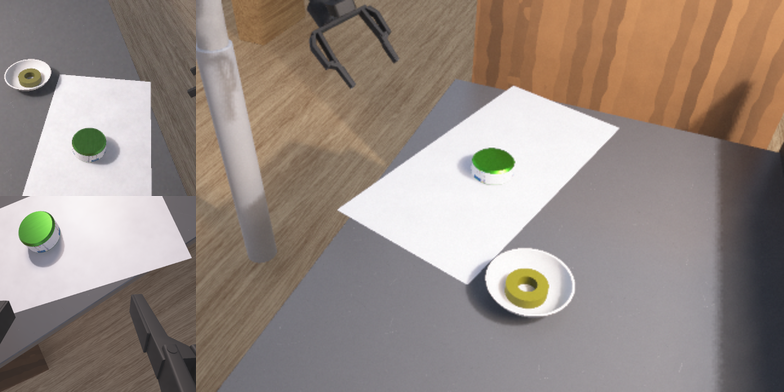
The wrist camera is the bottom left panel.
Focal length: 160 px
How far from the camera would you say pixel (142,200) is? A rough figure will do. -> 13 inches
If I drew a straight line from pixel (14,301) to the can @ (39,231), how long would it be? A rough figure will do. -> 6 inches
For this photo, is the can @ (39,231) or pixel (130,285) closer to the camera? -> The can @ (39,231)
